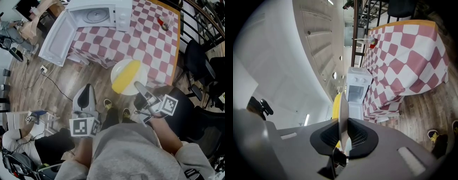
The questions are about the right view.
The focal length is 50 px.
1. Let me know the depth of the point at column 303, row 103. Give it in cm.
That's 255.4 cm.
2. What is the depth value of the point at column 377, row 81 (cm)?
Around 38.0 cm.
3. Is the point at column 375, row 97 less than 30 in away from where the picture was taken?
Yep.
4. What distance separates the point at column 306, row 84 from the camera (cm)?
The depth is 210.8 cm.
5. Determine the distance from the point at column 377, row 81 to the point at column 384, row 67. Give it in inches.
They're about 4.9 in apart.
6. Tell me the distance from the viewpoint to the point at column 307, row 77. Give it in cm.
Looks like 168.9 cm.
